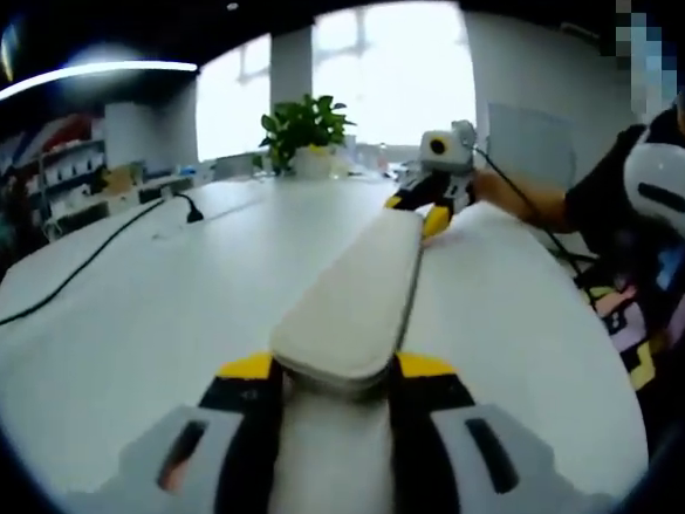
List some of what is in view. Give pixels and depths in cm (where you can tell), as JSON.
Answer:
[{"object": "black cable", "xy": [84, 261]}, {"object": "green potted plant", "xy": [303, 132], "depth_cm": 88.9}]

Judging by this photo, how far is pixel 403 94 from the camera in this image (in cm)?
199.1

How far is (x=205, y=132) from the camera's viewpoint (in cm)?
301.5

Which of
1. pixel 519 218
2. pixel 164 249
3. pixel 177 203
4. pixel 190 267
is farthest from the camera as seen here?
pixel 177 203

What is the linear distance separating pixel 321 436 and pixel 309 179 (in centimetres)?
87.8

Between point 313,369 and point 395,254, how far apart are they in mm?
115

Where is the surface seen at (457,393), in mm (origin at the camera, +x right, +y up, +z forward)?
(42, -50, 72)

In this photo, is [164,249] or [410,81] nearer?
[164,249]

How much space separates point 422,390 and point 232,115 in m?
3.69

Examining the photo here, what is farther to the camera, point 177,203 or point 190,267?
point 177,203

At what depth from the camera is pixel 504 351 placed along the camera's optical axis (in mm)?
122

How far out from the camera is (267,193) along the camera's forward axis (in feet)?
2.07

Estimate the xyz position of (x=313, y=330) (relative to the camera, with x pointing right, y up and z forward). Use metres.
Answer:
(-0.013, -0.033, 0.107)

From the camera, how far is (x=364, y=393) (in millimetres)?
108

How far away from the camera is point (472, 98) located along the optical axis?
1757mm

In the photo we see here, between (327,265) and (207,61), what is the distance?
4307mm

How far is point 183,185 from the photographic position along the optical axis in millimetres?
2401

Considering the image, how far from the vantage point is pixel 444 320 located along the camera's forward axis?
0.16 metres
